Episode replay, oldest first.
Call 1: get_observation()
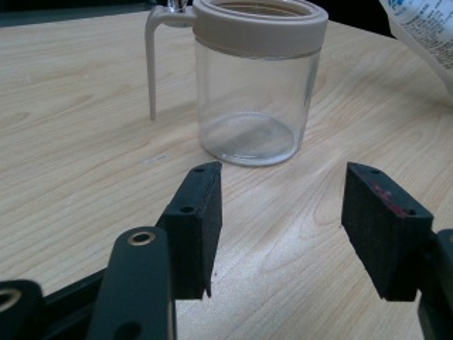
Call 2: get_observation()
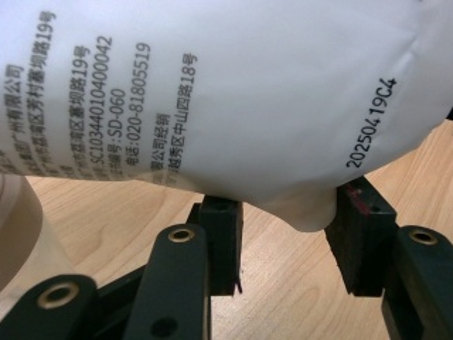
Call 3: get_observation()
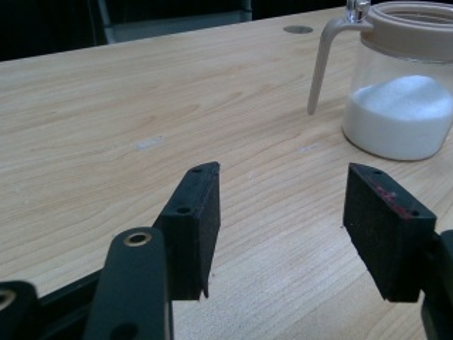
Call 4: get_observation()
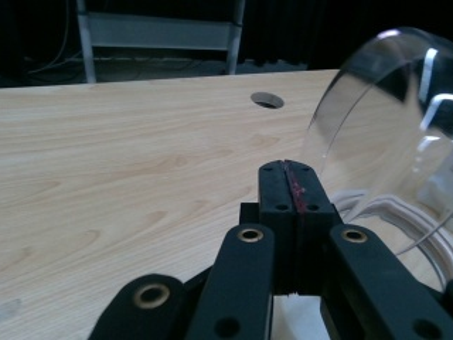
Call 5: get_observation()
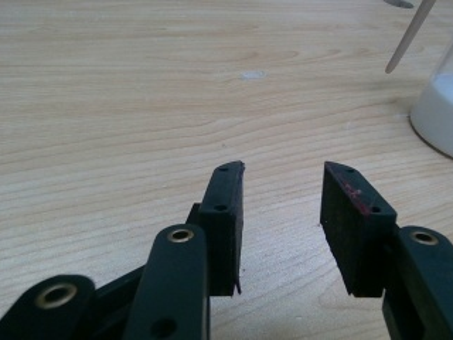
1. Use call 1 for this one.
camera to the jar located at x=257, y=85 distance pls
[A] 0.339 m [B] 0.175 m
[B]
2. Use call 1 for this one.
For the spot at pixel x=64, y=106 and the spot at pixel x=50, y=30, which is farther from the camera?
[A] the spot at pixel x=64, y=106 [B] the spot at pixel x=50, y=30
[B]
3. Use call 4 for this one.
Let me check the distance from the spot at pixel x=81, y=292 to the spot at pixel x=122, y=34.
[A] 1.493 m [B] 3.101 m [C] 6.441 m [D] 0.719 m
[A]
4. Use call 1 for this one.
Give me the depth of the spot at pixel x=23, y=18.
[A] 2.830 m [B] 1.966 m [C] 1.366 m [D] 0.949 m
[C]
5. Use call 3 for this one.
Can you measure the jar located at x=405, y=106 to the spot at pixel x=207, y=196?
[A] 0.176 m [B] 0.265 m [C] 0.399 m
[A]
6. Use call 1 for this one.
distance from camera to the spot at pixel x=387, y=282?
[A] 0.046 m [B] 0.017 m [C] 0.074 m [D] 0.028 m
[C]
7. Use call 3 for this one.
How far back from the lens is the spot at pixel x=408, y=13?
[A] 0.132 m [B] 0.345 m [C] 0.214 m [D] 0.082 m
[C]
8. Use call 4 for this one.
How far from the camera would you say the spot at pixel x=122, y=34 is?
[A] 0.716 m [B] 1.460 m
[B]
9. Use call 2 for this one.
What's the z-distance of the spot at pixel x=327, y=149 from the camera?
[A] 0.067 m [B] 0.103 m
[A]
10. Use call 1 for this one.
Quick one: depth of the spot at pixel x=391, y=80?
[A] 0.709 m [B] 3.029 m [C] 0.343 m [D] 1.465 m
[C]
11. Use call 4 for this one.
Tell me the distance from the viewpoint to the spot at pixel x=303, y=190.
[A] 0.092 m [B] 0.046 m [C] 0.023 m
[A]
